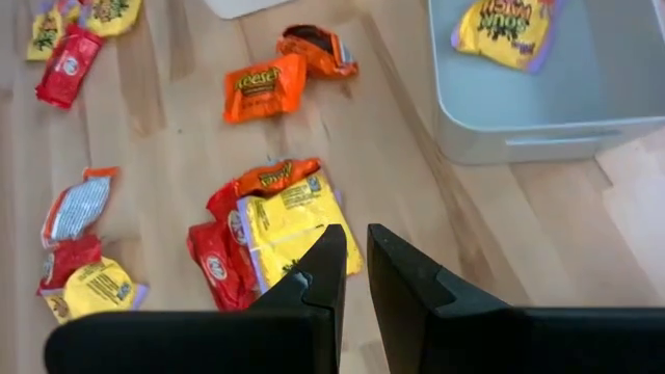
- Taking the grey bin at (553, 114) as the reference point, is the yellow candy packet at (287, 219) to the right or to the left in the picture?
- left
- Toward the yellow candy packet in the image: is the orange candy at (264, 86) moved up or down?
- down
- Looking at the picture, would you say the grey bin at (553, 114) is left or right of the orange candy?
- right
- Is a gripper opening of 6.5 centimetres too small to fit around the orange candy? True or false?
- false
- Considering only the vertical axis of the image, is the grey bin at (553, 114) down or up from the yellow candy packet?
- up
